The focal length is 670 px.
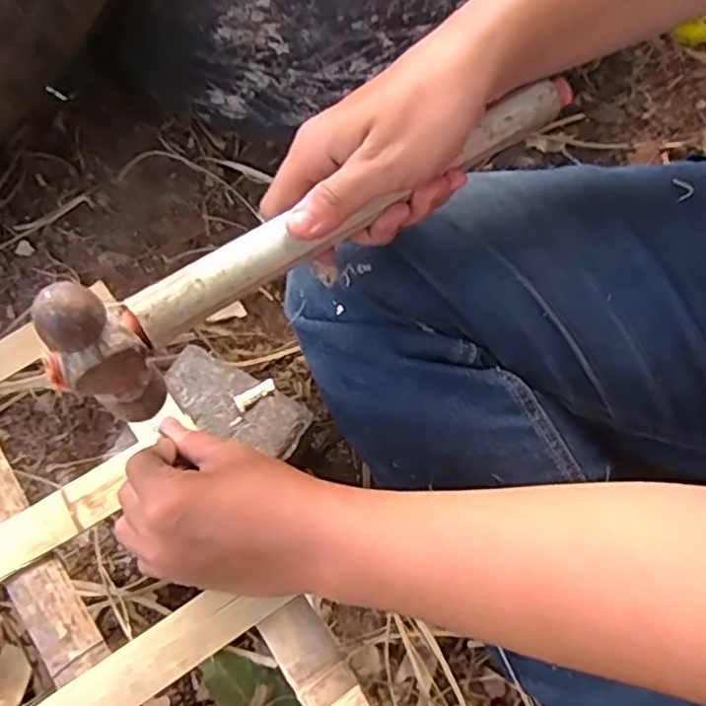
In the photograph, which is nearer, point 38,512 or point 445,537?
point 445,537

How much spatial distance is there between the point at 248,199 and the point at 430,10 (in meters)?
0.219

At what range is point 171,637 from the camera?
355 millimetres

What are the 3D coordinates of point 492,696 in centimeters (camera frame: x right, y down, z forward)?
(8.9, 21.9, 42.8)

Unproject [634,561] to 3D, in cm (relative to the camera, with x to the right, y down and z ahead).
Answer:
(10.2, 7.5, 24.3)

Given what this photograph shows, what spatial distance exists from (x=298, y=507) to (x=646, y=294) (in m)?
0.229

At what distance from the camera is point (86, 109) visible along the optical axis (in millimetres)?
602

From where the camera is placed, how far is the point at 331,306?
391 mm

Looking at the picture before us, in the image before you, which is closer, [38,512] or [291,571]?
[291,571]

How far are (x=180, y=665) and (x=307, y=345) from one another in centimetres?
19.0

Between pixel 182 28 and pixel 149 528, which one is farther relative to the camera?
pixel 182 28

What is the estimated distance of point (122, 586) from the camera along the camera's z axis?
44.4 cm

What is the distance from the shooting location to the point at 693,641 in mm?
222

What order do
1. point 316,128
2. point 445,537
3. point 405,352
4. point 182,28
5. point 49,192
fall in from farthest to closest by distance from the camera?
point 49,192
point 182,28
point 405,352
point 316,128
point 445,537

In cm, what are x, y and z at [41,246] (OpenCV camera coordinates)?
(-25.6, -8.8, 55.3)

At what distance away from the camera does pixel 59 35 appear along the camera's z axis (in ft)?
1.336

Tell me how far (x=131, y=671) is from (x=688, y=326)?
358 millimetres

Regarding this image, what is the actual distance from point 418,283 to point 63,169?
38.1 centimetres

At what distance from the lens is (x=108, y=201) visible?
1.869 ft

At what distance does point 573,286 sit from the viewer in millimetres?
378

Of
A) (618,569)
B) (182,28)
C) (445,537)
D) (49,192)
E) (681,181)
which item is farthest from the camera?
(49,192)

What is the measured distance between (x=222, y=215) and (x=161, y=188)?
0.193 feet

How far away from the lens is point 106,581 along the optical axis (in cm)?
43.0
